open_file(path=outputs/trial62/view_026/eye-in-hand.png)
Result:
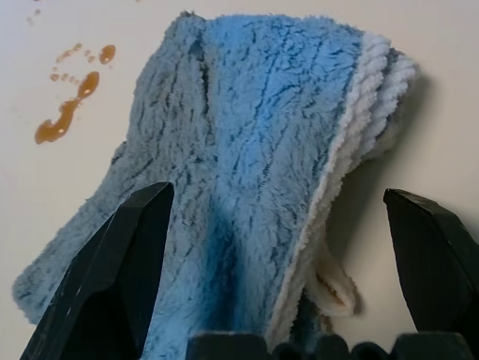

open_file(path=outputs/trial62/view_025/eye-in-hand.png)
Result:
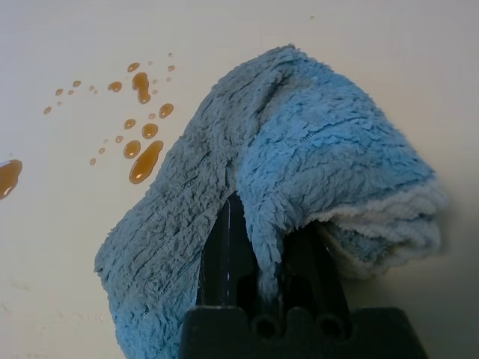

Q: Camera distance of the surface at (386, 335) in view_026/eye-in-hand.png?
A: The surface at (386, 335) in view_026/eye-in-hand.png lies at roughly 113 mm from the camera.
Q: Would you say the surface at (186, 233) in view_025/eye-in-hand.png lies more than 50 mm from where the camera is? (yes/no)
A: Yes.
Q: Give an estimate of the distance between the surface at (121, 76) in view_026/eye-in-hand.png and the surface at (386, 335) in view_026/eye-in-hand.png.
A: The estimated distance from the surface at (386, 335) in view_026/eye-in-hand.png to the surface at (121, 76) in view_026/eye-in-hand.png is 184 mm.
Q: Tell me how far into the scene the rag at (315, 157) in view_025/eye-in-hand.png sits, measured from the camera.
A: In camera coordinates, the rag at (315, 157) in view_025/eye-in-hand.png has a depth of 91 mm.
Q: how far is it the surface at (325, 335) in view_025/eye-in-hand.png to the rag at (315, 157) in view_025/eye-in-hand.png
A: The estimated distance from the rag at (315, 157) in view_025/eye-in-hand.png to the surface at (325, 335) in view_025/eye-in-hand.png is 50 mm.
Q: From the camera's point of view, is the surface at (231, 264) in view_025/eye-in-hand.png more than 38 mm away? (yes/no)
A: Yes.
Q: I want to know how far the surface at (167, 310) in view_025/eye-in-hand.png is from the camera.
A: The camera is separated from the surface at (167, 310) in view_025/eye-in-hand.png by 102 mm.
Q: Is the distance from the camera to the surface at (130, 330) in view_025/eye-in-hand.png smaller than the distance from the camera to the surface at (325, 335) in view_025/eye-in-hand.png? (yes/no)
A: No.
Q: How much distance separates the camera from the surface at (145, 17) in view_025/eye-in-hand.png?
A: Looking through the camera, the surface at (145, 17) in view_025/eye-in-hand.png is about 233 mm away.
